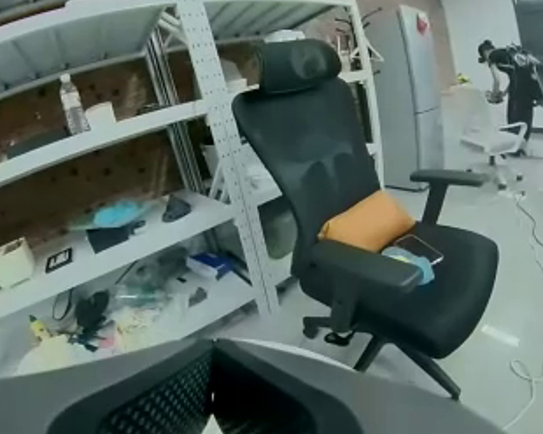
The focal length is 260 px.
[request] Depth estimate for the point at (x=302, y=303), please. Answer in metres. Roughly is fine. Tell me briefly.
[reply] 1.30 m, roughly.
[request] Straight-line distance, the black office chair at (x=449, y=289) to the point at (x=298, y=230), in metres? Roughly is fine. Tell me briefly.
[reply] Just about 0.43 m.
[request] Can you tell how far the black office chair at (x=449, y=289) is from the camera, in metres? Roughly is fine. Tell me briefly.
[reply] Somewhere near 0.61 m.
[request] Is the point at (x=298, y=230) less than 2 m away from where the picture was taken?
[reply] yep
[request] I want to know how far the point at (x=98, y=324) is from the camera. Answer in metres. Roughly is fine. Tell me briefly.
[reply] 1.01 m from the camera.
